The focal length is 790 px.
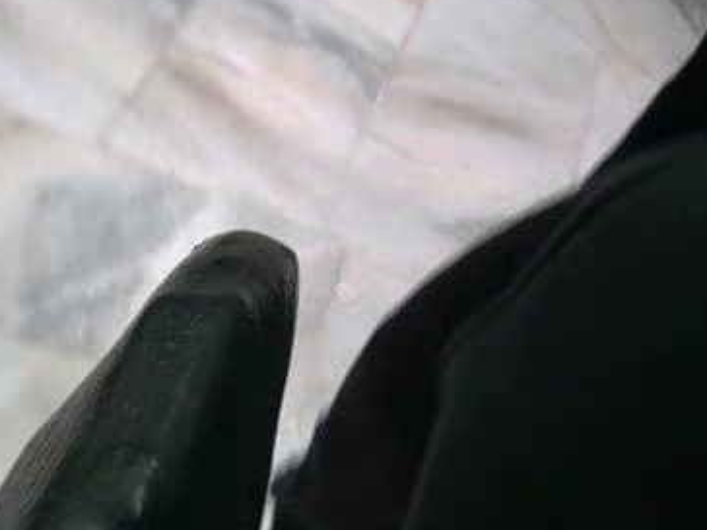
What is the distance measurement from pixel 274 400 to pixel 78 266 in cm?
79.9

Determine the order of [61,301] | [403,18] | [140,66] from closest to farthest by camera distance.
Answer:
[61,301] < [140,66] < [403,18]

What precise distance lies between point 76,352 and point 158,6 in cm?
48.8

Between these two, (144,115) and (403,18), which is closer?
(144,115)

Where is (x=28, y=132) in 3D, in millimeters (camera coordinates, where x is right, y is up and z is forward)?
(-355, 146, 892)

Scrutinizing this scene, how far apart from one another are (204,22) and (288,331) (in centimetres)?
103.2

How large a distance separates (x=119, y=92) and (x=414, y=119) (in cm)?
38.8

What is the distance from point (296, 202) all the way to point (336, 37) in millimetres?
304

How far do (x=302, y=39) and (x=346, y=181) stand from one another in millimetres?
241

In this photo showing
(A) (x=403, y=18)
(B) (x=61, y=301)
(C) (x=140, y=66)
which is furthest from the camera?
(A) (x=403, y=18)

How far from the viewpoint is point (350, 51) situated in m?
1.113

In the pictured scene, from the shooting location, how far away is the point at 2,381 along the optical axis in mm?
763

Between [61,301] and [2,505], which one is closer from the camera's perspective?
[2,505]

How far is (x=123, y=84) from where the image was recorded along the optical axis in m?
0.962

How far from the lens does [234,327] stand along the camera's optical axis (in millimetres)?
74

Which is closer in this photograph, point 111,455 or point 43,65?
point 111,455

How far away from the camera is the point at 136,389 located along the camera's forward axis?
66 mm

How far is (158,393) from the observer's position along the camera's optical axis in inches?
2.58

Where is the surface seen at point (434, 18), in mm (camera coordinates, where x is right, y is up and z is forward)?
(128, 389, 1212)

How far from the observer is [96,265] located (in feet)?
2.773

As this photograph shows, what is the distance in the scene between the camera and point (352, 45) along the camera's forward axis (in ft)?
3.681

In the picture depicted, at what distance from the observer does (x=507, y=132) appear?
1.137 m

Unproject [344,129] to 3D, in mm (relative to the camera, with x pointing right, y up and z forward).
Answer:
(-10, 180, 1037)
